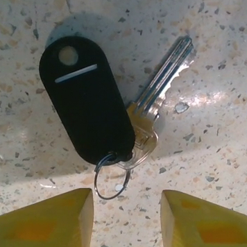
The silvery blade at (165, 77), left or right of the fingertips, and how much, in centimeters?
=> right 1.3
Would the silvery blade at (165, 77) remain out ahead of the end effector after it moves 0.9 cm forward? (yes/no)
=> Yes
